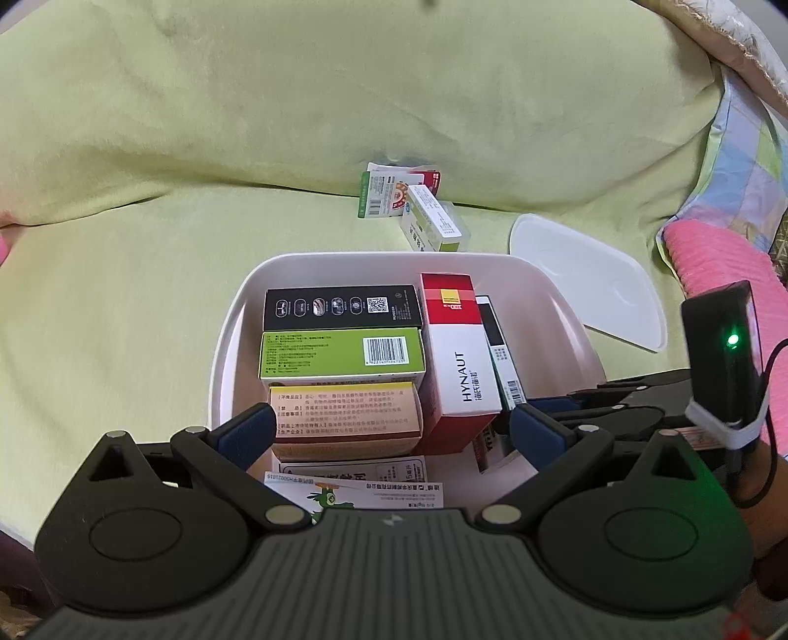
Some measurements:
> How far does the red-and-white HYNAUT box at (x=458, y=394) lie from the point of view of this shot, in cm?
Depth: 25.1 centimetres.
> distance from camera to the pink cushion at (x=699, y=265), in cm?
About 51.0 centimetres.
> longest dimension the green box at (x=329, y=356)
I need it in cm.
About 12.0 centimetres.
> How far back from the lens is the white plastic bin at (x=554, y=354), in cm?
I'd estimate 31.9 centimetres.
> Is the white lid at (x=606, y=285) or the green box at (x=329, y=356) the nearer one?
Closer: the green box
